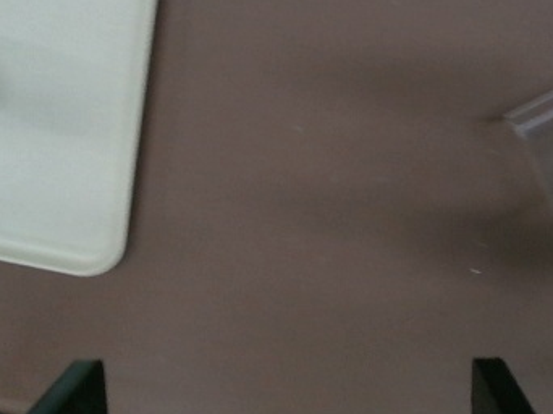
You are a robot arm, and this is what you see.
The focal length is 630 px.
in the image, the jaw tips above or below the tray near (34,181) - Below.
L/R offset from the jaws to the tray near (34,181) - Left 21 cm.
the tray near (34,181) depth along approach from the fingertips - 30 cm.
